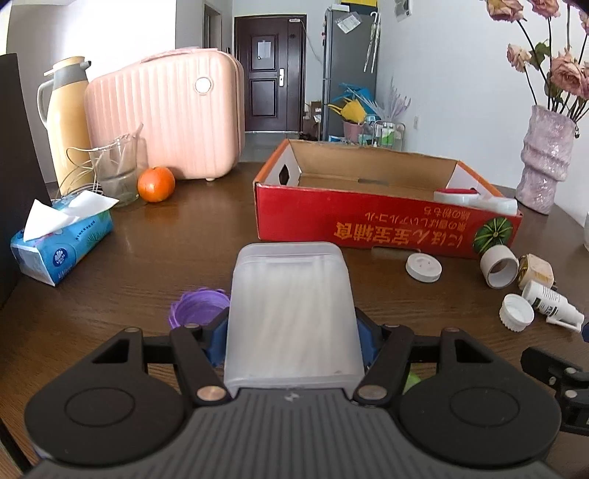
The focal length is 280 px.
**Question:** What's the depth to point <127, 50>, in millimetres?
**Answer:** Approx. 1847 millimetres

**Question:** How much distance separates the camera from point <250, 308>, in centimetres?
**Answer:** Approx. 11.7 centimetres

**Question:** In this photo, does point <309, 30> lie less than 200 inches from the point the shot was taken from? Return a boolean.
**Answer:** True

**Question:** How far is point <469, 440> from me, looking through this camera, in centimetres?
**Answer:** Approx. 3.7 centimetres

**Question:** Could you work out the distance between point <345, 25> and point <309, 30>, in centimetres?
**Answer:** Approx. 178.5 centimetres

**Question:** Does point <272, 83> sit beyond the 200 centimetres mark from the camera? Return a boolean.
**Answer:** True

